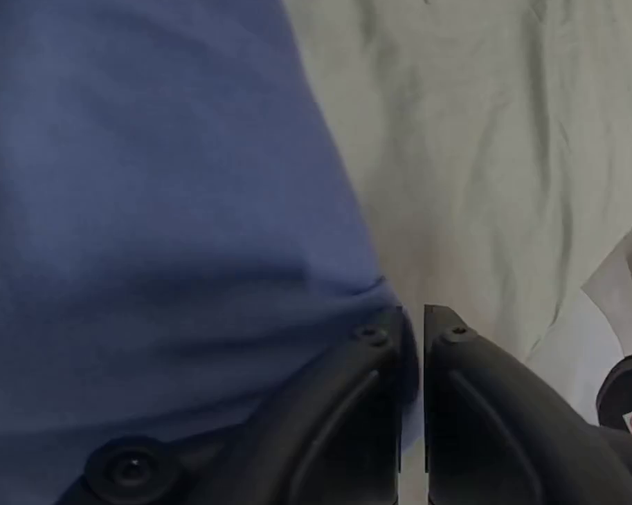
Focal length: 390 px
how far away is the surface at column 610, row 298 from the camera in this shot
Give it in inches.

35.7 in.

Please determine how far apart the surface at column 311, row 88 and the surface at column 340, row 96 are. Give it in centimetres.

1.3 cm.

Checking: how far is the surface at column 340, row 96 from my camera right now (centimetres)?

13.9 cm.

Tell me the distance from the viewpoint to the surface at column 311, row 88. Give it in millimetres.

133 mm.

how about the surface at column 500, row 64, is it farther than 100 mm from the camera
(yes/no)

Yes.

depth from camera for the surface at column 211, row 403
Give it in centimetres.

12.4 cm.

